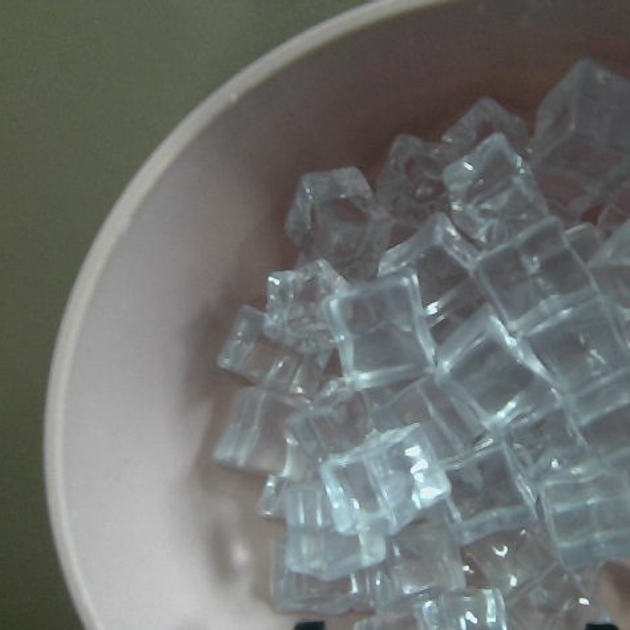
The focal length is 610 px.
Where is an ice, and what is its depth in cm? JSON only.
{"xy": [378, 322], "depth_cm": 15.4}
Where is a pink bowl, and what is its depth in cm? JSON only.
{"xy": [162, 538], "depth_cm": 15.9}
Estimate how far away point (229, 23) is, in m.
0.204
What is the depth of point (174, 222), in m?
0.131
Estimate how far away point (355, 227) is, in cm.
16.8
